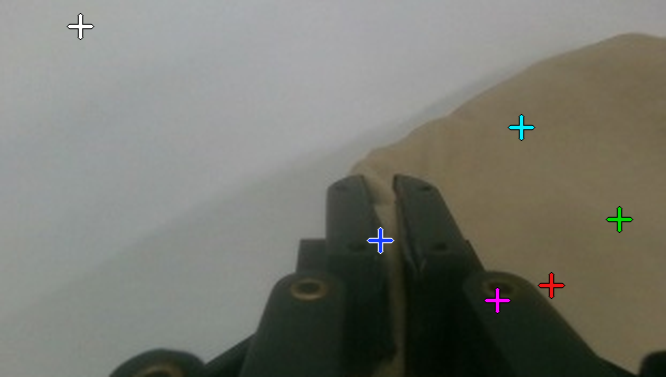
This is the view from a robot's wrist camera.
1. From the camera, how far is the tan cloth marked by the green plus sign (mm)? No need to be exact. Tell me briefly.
179 millimetres, roughly.
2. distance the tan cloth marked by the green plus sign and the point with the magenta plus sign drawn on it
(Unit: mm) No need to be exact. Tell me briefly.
~140 millimetres
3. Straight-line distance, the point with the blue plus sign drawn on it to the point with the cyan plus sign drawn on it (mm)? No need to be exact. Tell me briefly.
Around 128 millimetres, point to point.
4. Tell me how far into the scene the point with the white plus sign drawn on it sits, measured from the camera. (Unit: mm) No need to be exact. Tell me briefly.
About 172 millimetres.
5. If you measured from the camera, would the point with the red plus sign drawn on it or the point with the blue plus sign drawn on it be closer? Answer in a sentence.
The point with the blue plus sign drawn on it is closer to the camera.
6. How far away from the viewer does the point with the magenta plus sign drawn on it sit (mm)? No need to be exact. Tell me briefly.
About 70 millimetres from the camera.
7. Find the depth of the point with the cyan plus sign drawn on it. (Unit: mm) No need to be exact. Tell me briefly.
About 192 millimetres.
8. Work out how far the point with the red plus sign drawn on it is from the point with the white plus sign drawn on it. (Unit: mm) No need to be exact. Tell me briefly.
approx 194 millimetres
